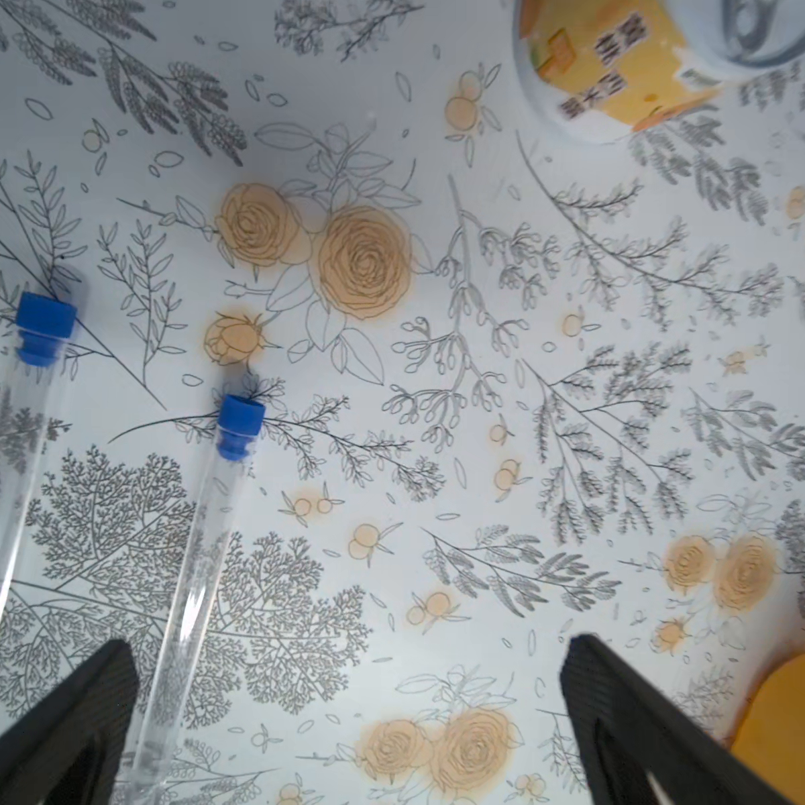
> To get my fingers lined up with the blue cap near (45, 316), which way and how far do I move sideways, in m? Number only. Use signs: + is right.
-0.092
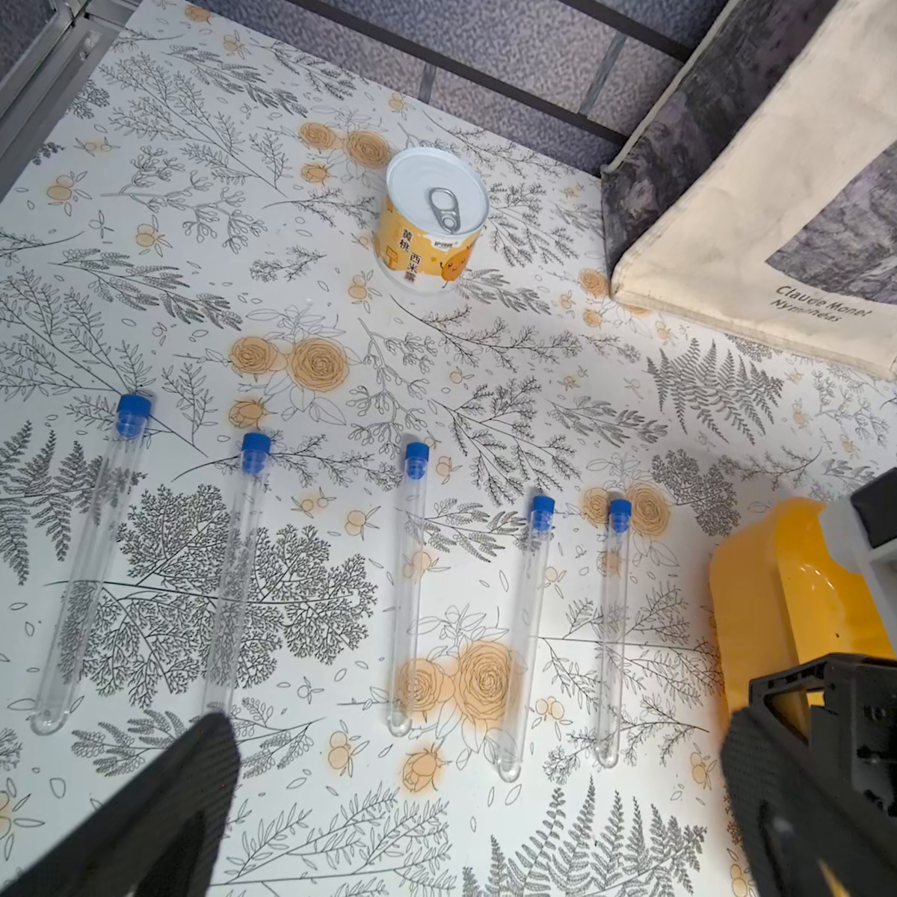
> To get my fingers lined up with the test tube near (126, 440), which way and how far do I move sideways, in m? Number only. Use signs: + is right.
-0.199
